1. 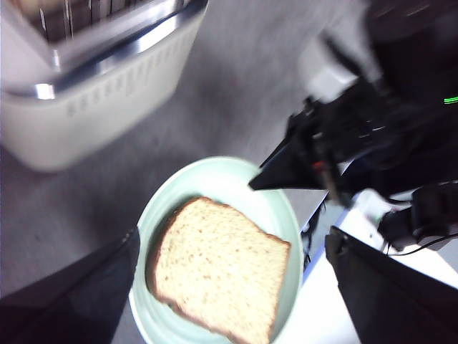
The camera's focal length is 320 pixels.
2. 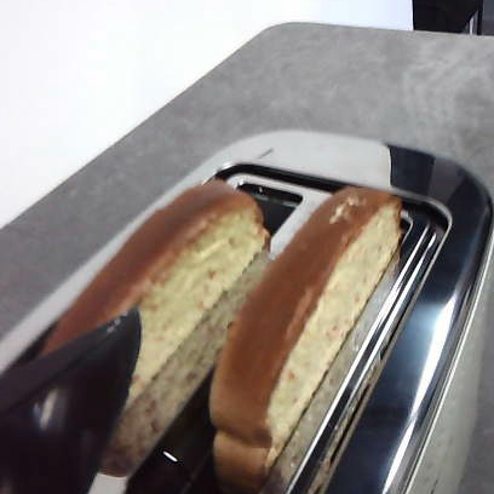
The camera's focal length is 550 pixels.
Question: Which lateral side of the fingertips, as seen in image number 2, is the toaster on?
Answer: Right

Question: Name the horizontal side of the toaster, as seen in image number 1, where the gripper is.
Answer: Right

